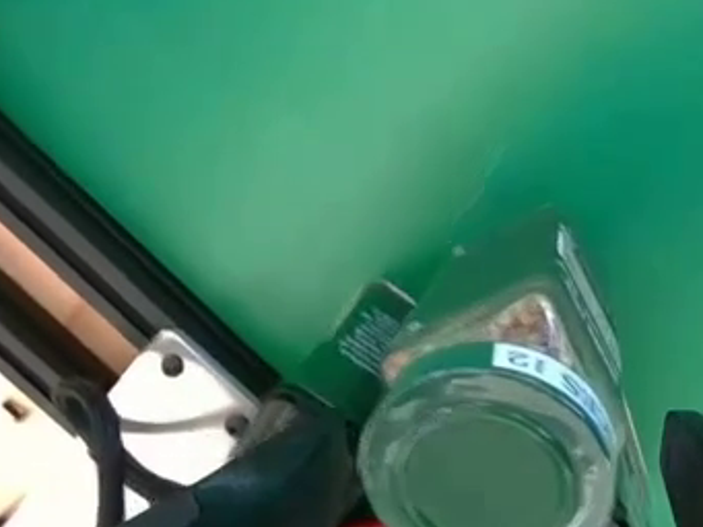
The camera's distance to the jar seen at 495,437 comes out to 0.11 m.
